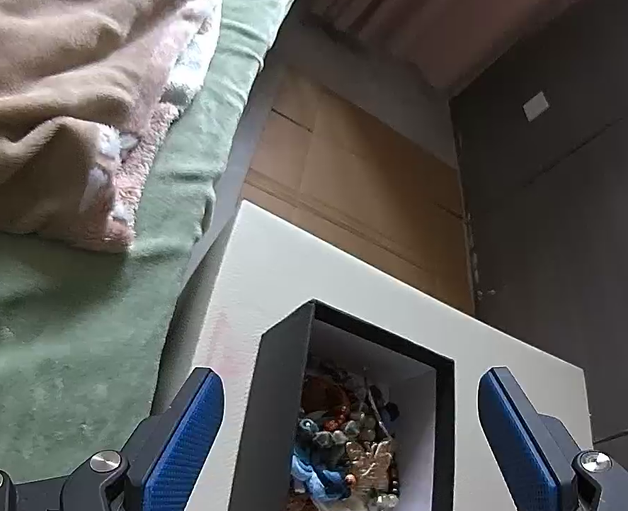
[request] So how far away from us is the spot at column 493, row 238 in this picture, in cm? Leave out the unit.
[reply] 115.1
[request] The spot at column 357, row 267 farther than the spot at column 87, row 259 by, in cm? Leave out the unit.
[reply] 10.5
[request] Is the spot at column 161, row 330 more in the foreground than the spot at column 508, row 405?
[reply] No
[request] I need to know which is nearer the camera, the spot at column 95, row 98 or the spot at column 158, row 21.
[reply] spot at column 95, row 98
